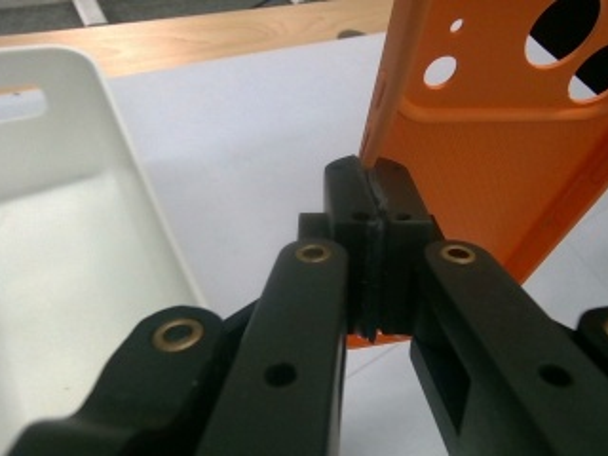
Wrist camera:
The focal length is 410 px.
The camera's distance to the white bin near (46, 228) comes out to two hundred sixty-seven millimetres.
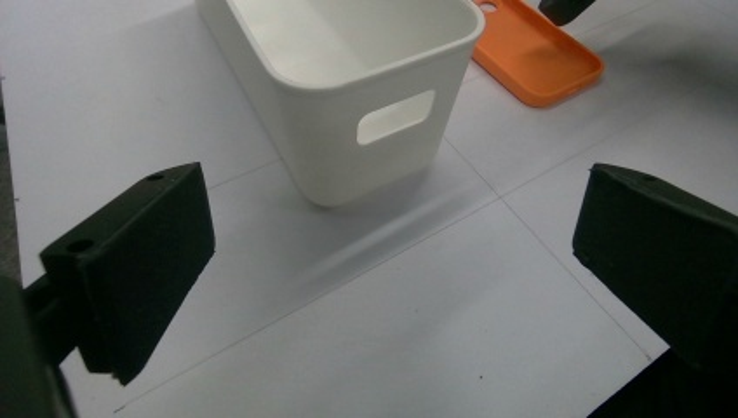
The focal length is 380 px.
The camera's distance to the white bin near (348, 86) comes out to one hundred thirty-eight millimetres.
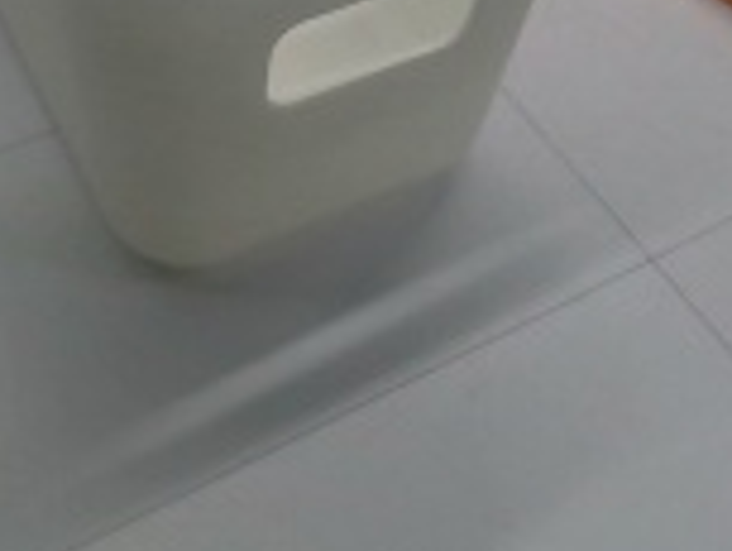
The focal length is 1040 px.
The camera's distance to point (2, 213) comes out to two hundred twenty-one millimetres.
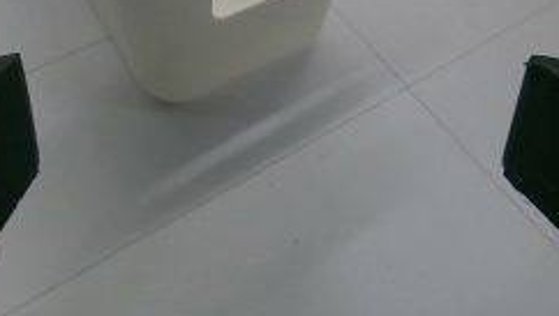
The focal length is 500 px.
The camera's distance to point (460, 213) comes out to two hundred two millimetres.
